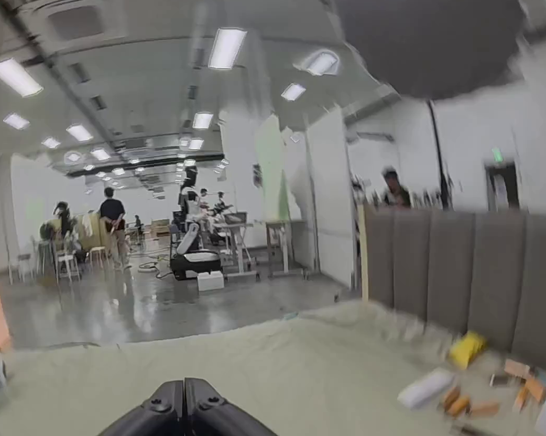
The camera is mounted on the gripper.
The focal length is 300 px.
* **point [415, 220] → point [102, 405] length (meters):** 0.99
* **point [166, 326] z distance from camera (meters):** 2.24
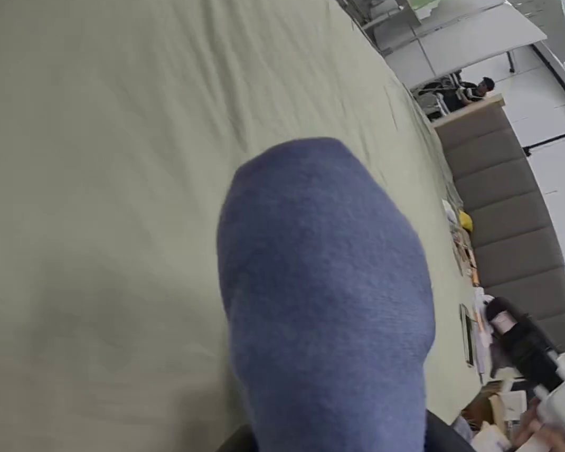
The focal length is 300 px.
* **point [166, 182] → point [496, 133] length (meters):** 1.33
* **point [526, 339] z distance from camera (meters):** 0.23
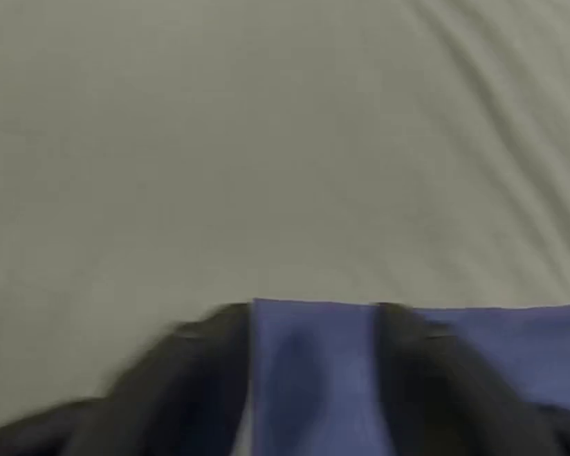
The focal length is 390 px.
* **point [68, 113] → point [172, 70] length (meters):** 0.06
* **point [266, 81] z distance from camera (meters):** 0.20
